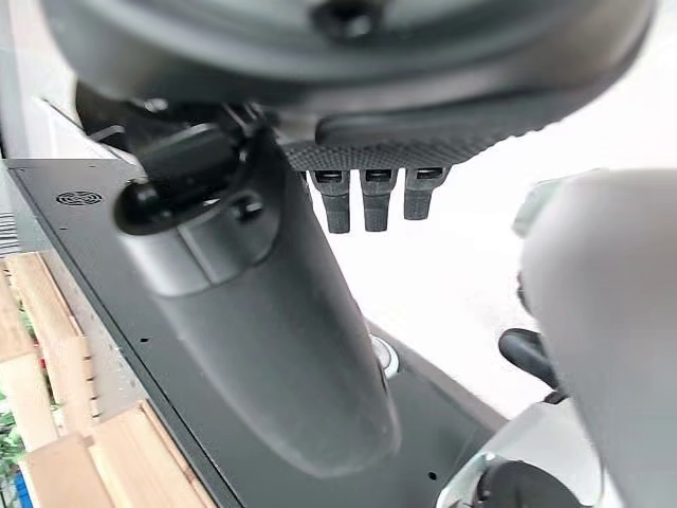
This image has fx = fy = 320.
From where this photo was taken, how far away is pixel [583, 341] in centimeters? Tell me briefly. Maybe 8.4 cm.
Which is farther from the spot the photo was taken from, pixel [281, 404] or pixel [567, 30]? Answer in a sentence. My answer is pixel [281, 404].
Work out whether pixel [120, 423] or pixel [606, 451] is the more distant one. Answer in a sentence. Pixel [120, 423] is deeper.
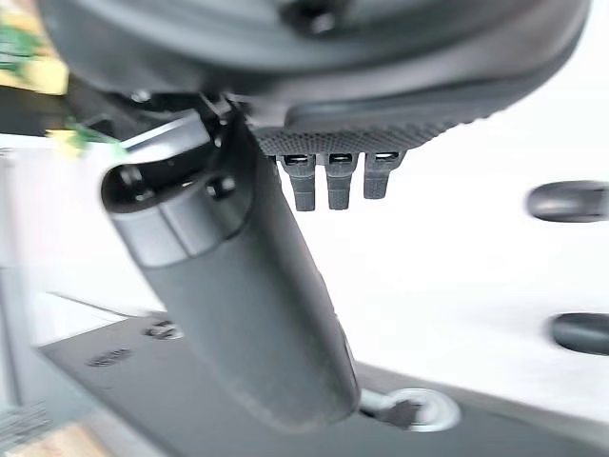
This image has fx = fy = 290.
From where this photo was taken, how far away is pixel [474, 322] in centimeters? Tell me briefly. Maybe 59.1 cm.
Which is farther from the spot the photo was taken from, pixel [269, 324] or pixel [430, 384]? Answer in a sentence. My answer is pixel [430, 384].
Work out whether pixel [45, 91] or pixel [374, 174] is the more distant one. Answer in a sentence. Pixel [45, 91] is deeper.
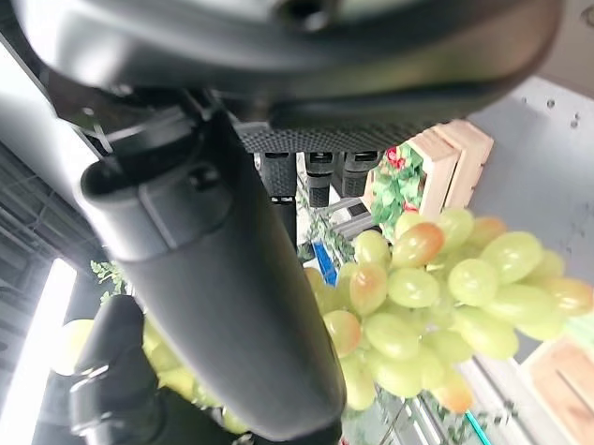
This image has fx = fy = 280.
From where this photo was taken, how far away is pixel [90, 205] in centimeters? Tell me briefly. Maybe 5.3 cm.
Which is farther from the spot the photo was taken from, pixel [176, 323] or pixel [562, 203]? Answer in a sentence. My answer is pixel [562, 203].
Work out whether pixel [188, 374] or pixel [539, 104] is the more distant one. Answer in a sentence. Pixel [539, 104] is deeper.
